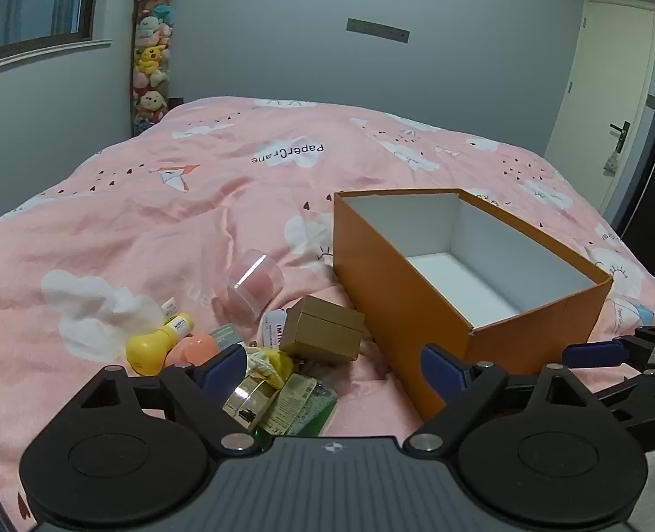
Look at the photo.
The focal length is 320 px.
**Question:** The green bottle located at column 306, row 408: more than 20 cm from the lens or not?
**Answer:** yes

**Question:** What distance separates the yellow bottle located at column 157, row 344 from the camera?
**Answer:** ~25.0 cm

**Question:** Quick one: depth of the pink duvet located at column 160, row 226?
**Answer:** ~38.7 cm

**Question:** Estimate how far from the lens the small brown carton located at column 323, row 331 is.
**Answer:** ~26.3 cm

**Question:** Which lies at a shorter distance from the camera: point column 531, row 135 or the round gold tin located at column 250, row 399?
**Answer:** the round gold tin located at column 250, row 399

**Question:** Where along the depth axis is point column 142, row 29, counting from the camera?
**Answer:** ~134.0 cm

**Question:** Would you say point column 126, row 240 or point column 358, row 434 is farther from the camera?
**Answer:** point column 126, row 240

